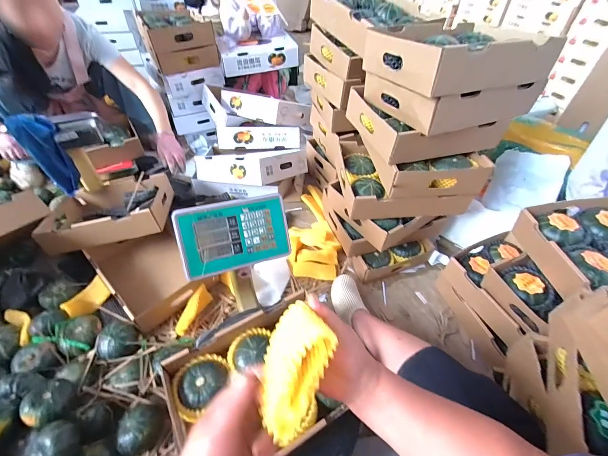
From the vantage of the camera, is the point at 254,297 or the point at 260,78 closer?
the point at 254,297

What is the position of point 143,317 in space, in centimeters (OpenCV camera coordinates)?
(-42.6, 23.9, 79.3)

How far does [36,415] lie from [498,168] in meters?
1.461

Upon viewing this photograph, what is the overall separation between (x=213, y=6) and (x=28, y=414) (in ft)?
6.946

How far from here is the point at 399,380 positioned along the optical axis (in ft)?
1.083

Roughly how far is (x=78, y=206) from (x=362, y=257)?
3.259 feet

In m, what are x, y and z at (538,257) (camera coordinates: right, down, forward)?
(0.567, 0.072, 0.721)

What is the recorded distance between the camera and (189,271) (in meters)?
0.636

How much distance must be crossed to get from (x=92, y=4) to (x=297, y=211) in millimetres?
1660

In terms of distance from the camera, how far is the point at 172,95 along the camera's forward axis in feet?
4.403

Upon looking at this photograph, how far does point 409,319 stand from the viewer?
2.949 ft

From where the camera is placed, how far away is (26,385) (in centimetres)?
68.3

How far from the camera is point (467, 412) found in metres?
0.317

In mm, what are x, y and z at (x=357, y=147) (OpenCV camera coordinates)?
(169, -253, 943)

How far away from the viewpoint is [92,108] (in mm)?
1386

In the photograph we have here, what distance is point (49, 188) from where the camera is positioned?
1.223m

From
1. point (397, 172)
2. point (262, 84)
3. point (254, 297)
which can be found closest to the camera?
point (397, 172)

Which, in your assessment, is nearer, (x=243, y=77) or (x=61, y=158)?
(x=61, y=158)

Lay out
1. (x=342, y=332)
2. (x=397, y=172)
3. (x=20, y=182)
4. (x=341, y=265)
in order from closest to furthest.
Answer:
(x=342, y=332) → (x=397, y=172) → (x=341, y=265) → (x=20, y=182)

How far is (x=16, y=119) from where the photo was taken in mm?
831

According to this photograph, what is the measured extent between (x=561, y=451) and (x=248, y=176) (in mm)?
944

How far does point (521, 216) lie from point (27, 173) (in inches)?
70.65

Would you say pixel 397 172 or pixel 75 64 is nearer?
pixel 397 172
